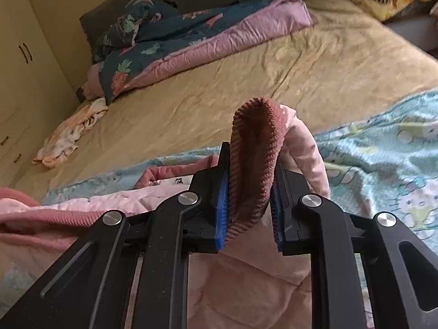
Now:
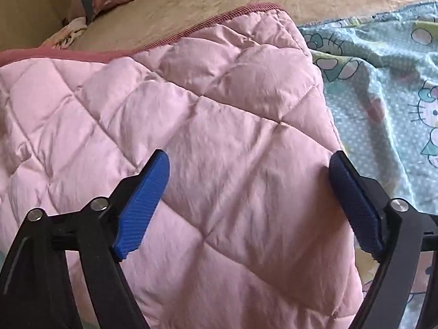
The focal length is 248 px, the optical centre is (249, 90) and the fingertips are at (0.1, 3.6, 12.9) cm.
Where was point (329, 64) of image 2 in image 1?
[334, 173]
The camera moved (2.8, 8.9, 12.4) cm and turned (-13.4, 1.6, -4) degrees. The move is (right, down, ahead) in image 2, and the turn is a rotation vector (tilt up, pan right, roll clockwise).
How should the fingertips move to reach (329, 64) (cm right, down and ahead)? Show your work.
In image 1: (334, 173)
Lens distortion: too large to triangulate
Depth by eye ≈ 29.1 cm
Right of the camera ≈ 9.7 cm
Down from the camera ≈ -3.1 cm
From the fingertips = (right, down, depth) - fingertips = (9.7, -3.1, 29.1) - (0.1, 3.6, 12.9) = (9.6, -6.7, 16.2) cm
Would the fingertips close on that exact spot? no
